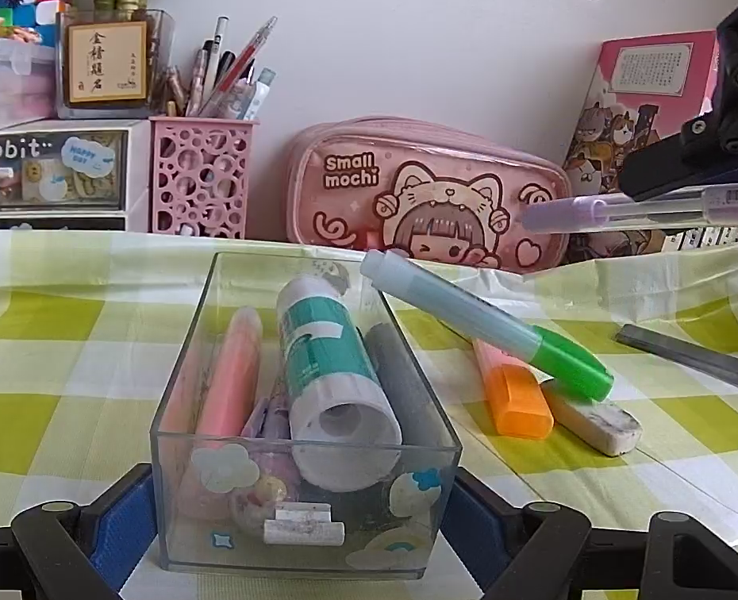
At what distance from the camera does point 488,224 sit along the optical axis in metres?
0.438

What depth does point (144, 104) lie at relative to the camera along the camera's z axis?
0.373m

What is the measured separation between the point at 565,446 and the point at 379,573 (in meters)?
0.116

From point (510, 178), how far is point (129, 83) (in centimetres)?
28.2

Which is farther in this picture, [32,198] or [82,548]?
[32,198]

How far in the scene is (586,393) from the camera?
0.781ft

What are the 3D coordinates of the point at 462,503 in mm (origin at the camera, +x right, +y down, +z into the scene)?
(21, 44, 122)

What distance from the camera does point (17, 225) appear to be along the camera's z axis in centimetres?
29.5

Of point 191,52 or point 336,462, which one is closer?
point 336,462

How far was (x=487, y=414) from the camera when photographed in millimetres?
249

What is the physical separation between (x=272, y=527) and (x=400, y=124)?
0.352 m

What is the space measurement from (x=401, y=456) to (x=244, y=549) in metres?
0.048

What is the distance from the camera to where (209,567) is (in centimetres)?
13.7

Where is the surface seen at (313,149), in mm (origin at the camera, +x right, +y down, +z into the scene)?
(-37, -102, 394)

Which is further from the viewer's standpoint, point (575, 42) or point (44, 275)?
point (575, 42)

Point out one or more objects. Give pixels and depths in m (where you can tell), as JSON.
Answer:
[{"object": "eraser", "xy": [597, 422], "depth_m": 0.229}, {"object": "glue stick", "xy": [335, 377], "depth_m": 0.153}, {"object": "pink highlighter", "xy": [228, 377]}, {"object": "green-capped highlighter", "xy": [490, 325]}, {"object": "orange highlighter", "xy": [513, 397], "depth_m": 0.237}, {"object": "clear plastic box", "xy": [307, 551]}]

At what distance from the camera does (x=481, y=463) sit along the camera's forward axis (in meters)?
0.210

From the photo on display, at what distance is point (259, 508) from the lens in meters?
0.128
